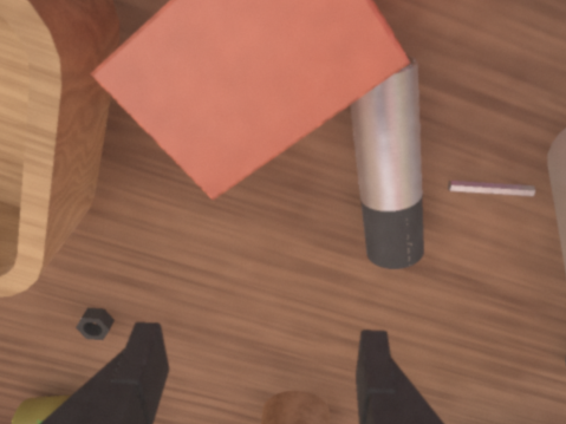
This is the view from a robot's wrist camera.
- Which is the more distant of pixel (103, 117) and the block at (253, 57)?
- My answer is pixel (103, 117).
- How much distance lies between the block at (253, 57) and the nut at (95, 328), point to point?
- Best guess: 6.2 inches.
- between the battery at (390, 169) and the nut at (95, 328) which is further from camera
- The nut is more distant.
